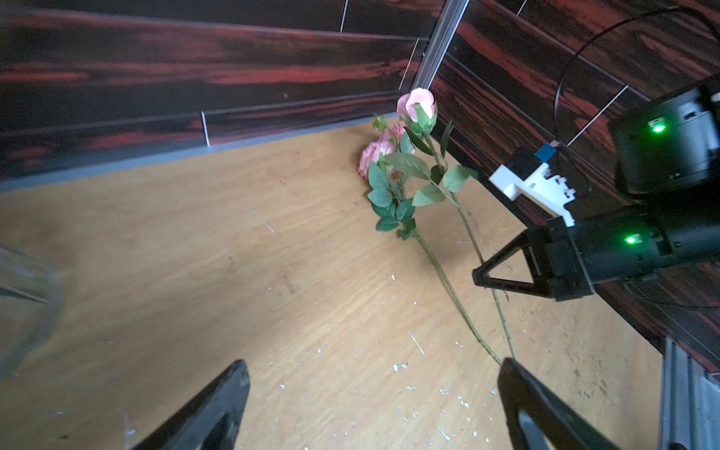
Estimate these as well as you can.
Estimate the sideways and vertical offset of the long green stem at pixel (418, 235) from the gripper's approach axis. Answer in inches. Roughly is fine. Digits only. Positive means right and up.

3, -4

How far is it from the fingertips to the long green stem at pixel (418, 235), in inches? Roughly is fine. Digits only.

13

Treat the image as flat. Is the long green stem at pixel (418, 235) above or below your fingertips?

above

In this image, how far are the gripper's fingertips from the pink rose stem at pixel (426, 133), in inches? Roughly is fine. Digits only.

14

